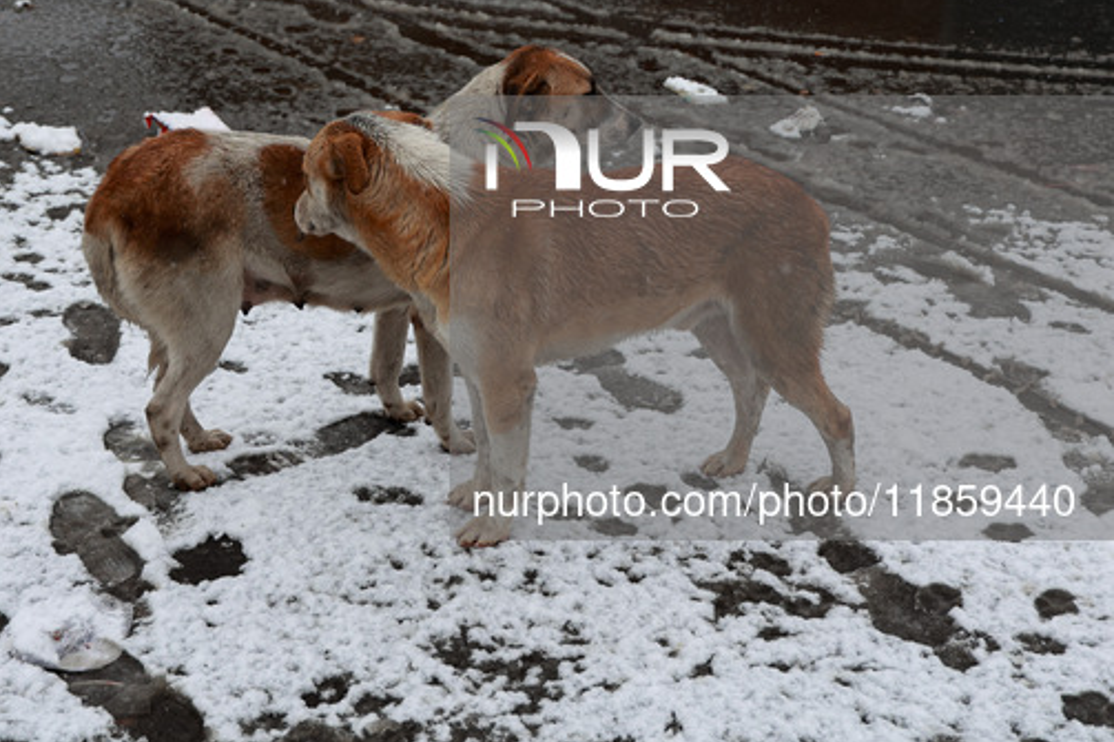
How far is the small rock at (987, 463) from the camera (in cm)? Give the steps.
Endpoints: (958, 461), (1016, 466)
Physical size ~ 21.6 cm
Apparent size = sqrt((1016 - 958)**2 + (466 - 461)**2) = 58 px
Focal length ~ 1200 px
Distance from the camera = focal length * physical size / apparent size = 1200 * 21.6 / 58 = 446.9 cm
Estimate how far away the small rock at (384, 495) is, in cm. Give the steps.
Endpoints: (353, 493), (423, 496)
Physical size ~ 24.6 cm
Apparent size = sqrt((423 - 353)**2 + (496 - 493)**2) = 70 px
Distance from the camera = focal length * physical size / apparent size = 1200 * 24.6 / 70 = 421.7 cm
